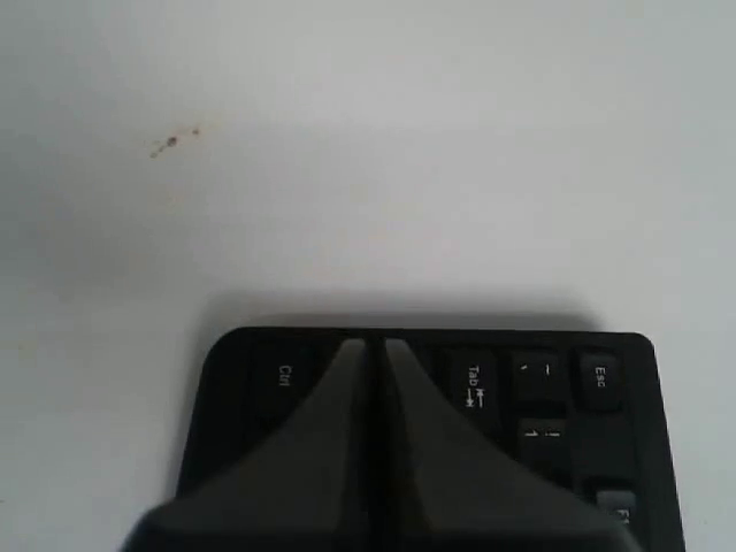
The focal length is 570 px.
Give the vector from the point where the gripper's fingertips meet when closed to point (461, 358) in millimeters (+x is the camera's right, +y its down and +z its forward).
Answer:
(27, -1, 54)

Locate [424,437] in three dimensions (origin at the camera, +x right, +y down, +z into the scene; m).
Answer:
(0.008, 0.025, 0.077)

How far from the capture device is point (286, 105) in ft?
0.751

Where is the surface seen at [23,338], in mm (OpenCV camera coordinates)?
(-115, 29, 192)

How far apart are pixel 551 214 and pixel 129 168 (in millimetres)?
161

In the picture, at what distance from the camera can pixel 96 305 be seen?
19.7 cm

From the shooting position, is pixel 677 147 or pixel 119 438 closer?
pixel 119 438

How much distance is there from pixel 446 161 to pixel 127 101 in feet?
0.423

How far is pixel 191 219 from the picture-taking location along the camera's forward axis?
210 mm

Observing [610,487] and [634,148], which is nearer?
[610,487]

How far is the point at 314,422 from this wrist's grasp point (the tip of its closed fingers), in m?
0.041

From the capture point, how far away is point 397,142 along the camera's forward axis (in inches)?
8.85

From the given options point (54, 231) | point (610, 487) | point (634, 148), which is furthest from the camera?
point (634, 148)

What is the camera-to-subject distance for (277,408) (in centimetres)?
16.8

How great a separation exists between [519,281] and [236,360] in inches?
4.04

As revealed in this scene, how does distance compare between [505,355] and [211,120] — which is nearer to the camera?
[505,355]

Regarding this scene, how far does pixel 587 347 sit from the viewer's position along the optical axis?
177 mm

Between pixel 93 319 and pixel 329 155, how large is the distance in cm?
10.3

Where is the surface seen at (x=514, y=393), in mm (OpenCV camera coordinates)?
(44, 42, 170)

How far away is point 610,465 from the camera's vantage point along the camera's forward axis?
0.165 metres

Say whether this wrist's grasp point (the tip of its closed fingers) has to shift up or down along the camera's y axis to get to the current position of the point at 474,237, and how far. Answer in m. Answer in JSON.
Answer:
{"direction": "up", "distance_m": 0.039}

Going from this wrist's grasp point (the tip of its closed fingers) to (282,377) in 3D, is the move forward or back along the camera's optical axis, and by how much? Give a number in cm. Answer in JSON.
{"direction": "forward", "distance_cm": 5.1}

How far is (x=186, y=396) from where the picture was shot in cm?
18.7

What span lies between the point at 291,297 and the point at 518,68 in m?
0.134

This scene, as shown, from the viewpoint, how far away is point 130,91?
228 millimetres

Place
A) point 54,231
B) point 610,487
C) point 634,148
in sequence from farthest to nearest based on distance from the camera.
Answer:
point 634,148 → point 54,231 → point 610,487

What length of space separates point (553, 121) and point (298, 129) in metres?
0.103
